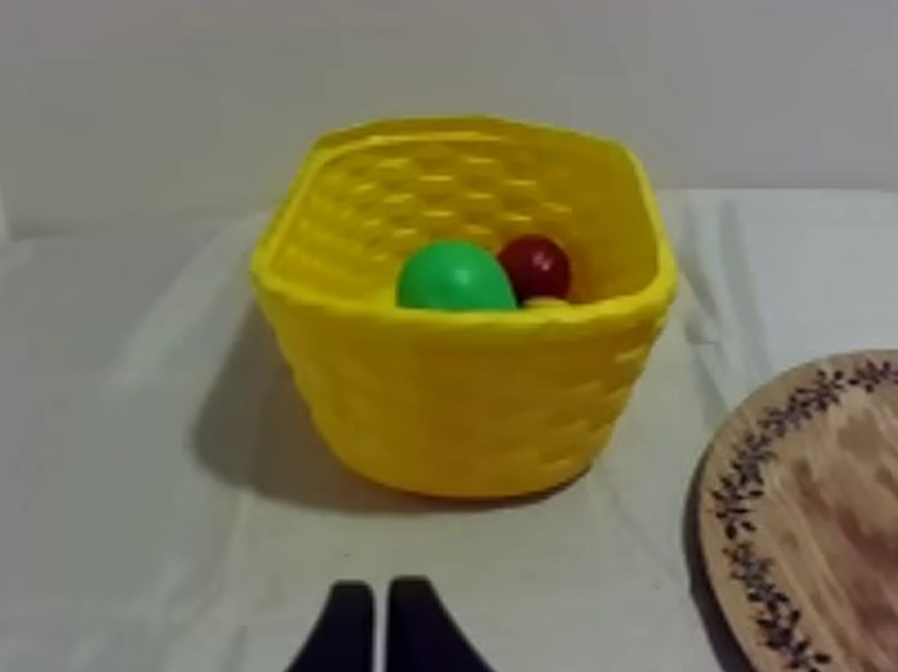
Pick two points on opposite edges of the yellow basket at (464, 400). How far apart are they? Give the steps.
True span ≈ 16.8 cm
Edges: (262, 307), (666, 307)
Span in the image = 666 − 262 = 404 px
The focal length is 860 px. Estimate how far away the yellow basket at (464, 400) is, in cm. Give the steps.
Distance = focal length × true span ÷ span in the image = 860 × 16.8 ÷ 404 = 35.8 cm
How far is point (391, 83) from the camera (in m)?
0.65
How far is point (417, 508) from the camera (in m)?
0.41
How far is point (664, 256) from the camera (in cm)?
35.2
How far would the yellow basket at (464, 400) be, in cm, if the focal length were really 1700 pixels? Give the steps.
Distance = focal length × true span ÷ span in the image = 1700 × 16.8 ÷ 404 = 70.7 cm
